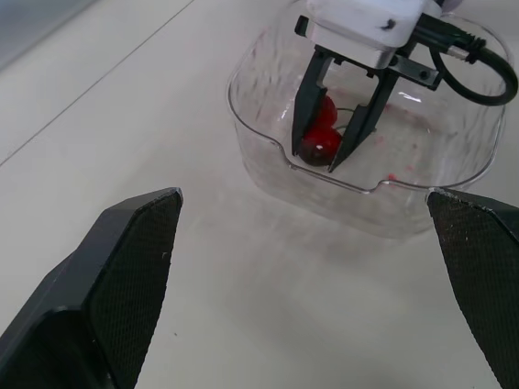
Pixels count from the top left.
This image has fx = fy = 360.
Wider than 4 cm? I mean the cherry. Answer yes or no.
no
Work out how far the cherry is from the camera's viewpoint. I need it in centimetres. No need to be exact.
24 cm
